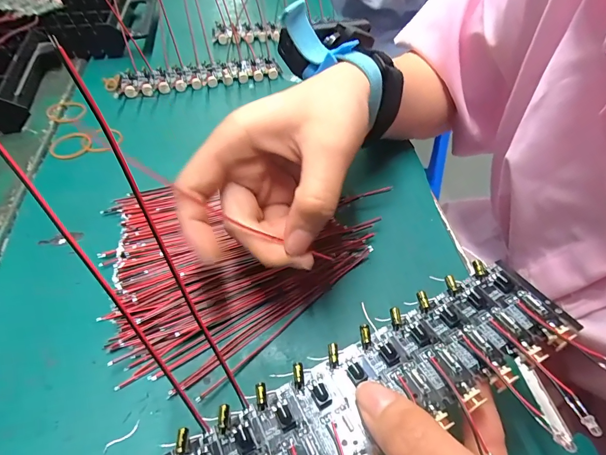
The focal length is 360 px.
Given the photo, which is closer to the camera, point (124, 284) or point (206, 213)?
point (206, 213)

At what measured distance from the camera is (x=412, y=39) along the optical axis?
0.991 feet

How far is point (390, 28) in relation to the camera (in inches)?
28.47

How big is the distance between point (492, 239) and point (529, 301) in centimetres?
22.5

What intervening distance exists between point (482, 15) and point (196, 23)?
0.321 m

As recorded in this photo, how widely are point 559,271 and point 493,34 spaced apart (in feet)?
0.545

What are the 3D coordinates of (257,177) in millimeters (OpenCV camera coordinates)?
(-23, -25, 183)

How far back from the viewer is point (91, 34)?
0.383 metres

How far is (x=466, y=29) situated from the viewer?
26.2 centimetres

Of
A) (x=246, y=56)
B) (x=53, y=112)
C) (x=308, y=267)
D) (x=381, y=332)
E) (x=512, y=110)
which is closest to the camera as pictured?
(x=381, y=332)

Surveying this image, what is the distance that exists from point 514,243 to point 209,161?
7.95 inches

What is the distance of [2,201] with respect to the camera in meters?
0.264

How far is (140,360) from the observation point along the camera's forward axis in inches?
7.43

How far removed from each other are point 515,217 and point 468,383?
0.443 ft

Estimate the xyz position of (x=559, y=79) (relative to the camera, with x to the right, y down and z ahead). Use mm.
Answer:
(132, -77, 185)

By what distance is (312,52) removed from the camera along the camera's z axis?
218 millimetres

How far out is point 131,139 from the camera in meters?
0.319

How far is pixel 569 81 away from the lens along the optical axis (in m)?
0.181

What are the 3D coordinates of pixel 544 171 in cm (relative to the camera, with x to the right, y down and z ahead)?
(13.7, -3.2, 20.4)

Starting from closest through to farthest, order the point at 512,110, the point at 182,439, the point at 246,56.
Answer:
the point at 182,439 → the point at 512,110 → the point at 246,56

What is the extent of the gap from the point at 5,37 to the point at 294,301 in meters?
0.397

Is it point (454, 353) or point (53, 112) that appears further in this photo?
point (53, 112)
